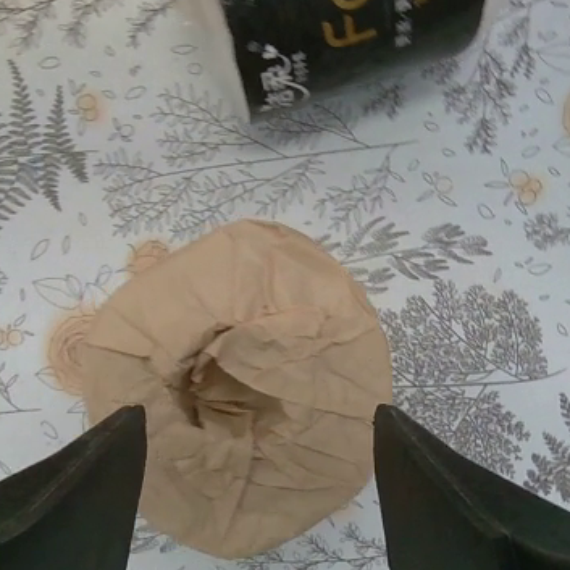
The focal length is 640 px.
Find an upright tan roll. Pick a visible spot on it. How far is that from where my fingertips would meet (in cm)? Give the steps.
Where the fingertips would meet: at (257, 420), depth ≈ 14.9 cm
Upright tan roll: at (239, 404), depth ≈ 21.3 cm
Ahead = object depth − fingertip depth = 21.3 − 14.9 = 6.4 cm
Right of the fingertips ≈ -0.7 cm
Down from the fingertips ≈ 0.3 cm
Straight-line distance = √(ahead² + right² + down²) = √(6.4² + (-0.7)² + 0.3²) = 6.4 cm
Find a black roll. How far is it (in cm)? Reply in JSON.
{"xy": [354, 10], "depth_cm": 22.4}
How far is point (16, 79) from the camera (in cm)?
31.2
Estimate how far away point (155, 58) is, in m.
0.310
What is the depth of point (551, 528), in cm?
7.7
